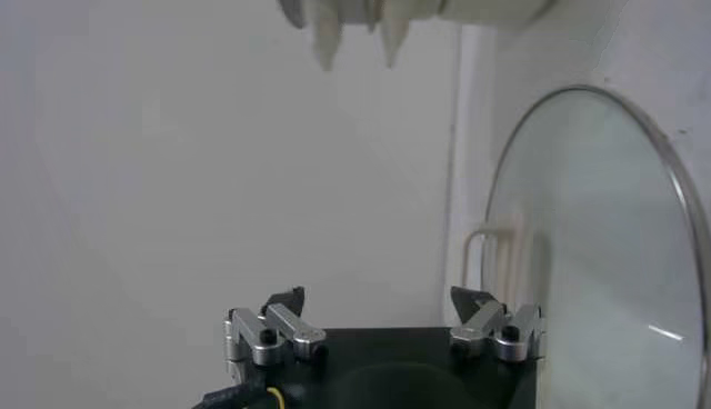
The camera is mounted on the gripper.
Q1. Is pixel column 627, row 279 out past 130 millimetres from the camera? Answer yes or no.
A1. Yes

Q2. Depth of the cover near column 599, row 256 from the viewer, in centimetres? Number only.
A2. 22.5

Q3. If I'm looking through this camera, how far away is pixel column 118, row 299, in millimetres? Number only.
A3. 696

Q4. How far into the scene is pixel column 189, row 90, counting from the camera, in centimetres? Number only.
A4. 64.0

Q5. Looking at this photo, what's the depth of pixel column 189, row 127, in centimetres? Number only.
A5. 64.8

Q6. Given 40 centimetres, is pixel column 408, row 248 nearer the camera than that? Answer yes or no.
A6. No

